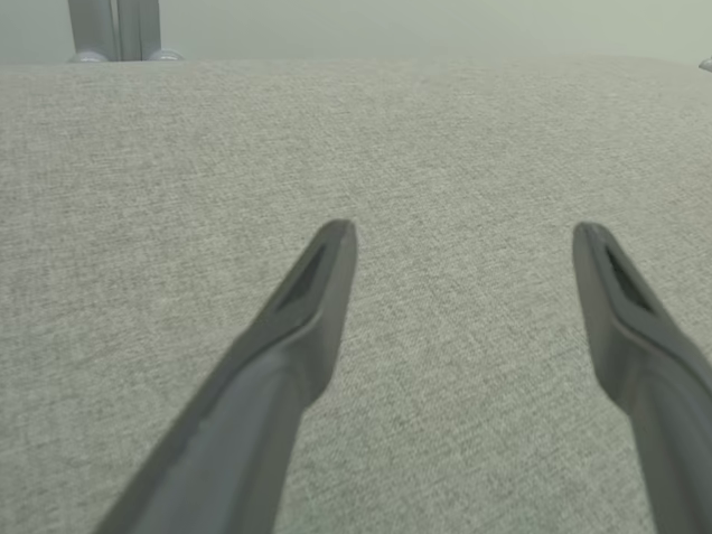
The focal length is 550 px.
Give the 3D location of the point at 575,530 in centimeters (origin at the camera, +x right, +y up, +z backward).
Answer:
(5.4, -6.5, -13.3)

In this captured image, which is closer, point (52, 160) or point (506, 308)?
point (506, 308)

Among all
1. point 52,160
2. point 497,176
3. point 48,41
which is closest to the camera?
point 52,160

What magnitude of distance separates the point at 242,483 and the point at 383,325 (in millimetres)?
103

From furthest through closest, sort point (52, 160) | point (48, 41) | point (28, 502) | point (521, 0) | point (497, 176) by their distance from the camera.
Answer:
point (521, 0) > point (48, 41) > point (497, 176) > point (52, 160) > point (28, 502)

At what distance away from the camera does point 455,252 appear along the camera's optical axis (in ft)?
0.653

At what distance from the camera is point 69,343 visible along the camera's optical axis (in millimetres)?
154

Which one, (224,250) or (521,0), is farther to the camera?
(521,0)

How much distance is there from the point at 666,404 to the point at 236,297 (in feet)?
0.419

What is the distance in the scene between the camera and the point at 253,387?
7.6 cm

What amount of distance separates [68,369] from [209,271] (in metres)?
0.045

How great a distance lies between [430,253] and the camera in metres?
0.196

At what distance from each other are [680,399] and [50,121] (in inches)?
9.60

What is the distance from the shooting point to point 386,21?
25.16 inches

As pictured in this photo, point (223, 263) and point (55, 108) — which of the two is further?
point (55, 108)

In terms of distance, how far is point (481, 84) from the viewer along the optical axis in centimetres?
33.7

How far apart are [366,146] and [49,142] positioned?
0.121 metres

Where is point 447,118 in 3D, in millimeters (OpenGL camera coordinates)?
(48, 79, -282)

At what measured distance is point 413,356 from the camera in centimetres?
16.3

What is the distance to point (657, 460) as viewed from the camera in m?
0.066

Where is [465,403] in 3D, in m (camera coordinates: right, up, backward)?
(0.031, -0.038, -0.154)

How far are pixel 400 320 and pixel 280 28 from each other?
52.3 cm

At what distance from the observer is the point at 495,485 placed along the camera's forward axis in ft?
0.456
